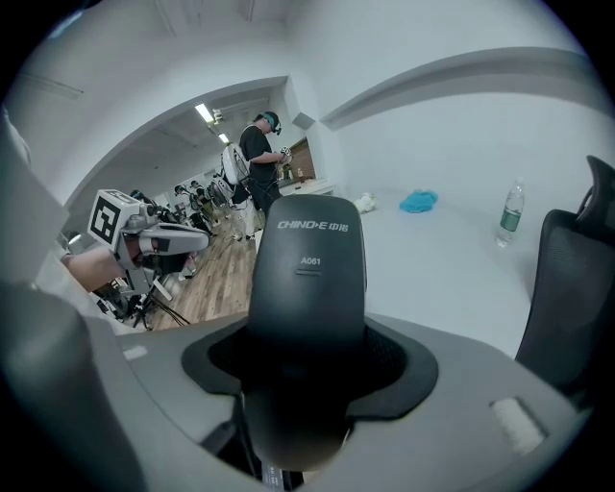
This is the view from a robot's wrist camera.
what is distance of the black telephone handset seen at (308, 287) to the camera
Measure in millimeters. Roughly is fine.
=> 79 millimetres
If I'm looking through this camera, how far away is the surface at (366, 198), in millimeters? Roughly is fine.
=> 650 millimetres
How far into the scene is the surface at (420, 173), counting from the camera, in millimeters? Roughly is fine.
=> 753 millimetres
distance camera the surface at (296, 239)
Measure in millimeters. Roughly is fine.
=> 88 millimetres
